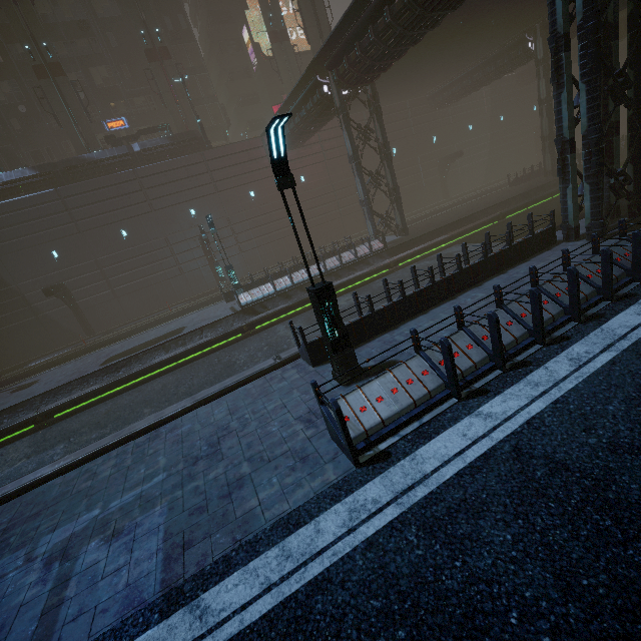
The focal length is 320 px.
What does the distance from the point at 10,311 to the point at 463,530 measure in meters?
35.4

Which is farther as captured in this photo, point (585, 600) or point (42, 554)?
point (42, 554)

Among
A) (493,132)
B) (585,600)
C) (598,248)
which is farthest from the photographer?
(493,132)

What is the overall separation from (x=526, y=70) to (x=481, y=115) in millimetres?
7456

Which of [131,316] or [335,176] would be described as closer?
[131,316]

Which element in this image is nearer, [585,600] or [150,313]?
[585,600]

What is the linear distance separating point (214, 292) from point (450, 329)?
24.1 metres

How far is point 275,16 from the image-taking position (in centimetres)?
3372

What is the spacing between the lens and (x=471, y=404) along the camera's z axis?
5.85 m

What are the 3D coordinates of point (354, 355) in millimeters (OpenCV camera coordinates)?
(806, 830, 7699)

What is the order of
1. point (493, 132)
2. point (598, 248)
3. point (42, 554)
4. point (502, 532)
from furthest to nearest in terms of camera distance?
point (493, 132) → point (598, 248) → point (42, 554) → point (502, 532)

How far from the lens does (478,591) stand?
10.9 ft

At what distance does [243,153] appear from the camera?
3088 cm

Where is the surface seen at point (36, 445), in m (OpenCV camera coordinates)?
(-11.51, 5.05, 12.99)

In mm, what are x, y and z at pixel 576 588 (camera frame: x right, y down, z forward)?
(2480, 2596, 3105)

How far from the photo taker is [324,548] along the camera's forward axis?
4246 mm

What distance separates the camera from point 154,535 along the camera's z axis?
5.35 meters

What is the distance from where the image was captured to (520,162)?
149 feet

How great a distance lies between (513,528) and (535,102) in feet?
194

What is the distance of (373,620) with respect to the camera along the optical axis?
11.1ft

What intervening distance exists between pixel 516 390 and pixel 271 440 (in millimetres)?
4820

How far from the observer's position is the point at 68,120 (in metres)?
28.7

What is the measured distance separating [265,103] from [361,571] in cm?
5002
